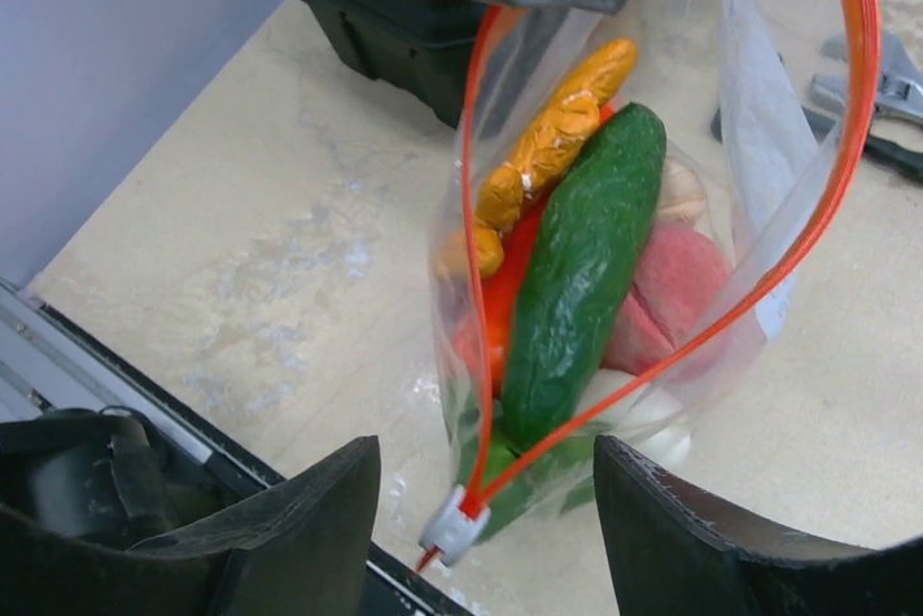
1. Would you say the green cucumber located at (598, 214) is wider than 2 centimetres? Write 1 for yes and 0 for no.
1
2. Please report the distance between the lens and the green cucumber located at (598, 214). [cm]
Somewhere near 22.7 centimetres.
